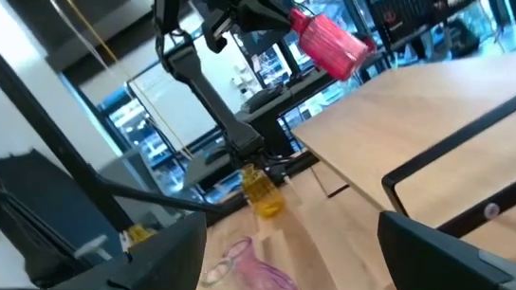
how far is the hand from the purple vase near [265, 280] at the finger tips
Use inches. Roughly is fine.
9 in
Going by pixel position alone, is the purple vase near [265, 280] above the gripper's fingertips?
no
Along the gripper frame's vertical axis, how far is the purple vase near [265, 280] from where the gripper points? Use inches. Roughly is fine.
7 in down
